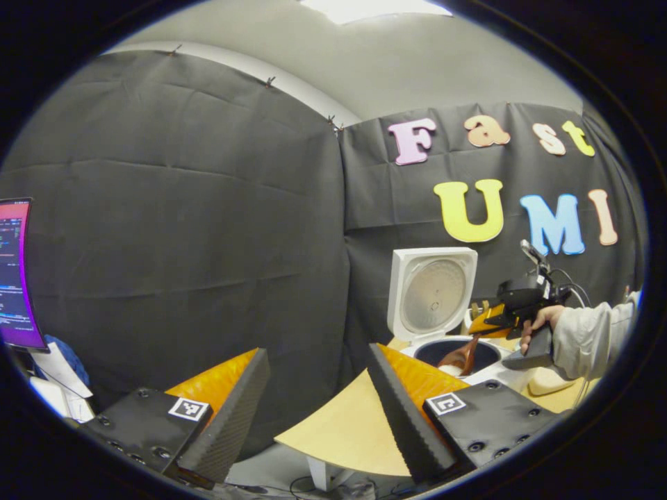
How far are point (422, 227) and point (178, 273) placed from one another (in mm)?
1081

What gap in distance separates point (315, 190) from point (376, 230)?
1.382 ft

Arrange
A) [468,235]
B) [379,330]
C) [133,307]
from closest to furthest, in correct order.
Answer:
[133,307] < [468,235] < [379,330]

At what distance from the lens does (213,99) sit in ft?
1.98

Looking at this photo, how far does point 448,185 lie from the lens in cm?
99.8

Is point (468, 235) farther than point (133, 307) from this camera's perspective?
Yes

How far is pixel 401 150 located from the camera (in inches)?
46.32

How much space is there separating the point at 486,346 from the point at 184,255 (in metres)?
0.90

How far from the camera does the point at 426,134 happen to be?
107.2 cm

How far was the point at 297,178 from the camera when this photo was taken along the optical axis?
3.361ft

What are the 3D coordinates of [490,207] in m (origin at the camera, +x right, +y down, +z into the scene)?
(0.761, -0.231, 0.856)

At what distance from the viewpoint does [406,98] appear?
7.288 feet

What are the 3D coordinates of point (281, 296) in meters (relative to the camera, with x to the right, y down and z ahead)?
(-0.216, 0.222, 0.898)

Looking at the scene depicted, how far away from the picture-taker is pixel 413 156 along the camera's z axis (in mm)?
1129

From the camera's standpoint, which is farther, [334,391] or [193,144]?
[334,391]

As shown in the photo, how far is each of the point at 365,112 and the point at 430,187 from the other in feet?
8.46

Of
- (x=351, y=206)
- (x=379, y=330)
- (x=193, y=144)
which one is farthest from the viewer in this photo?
(x=351, y=206)

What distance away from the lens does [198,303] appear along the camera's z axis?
586 mm

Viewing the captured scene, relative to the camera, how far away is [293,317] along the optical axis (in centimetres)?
94.5

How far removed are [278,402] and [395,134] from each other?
1.83 metres

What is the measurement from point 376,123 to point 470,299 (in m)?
1.35

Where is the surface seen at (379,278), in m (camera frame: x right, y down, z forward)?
(0.253, 0.177, 1.179)

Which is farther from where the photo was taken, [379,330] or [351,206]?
[351,206]
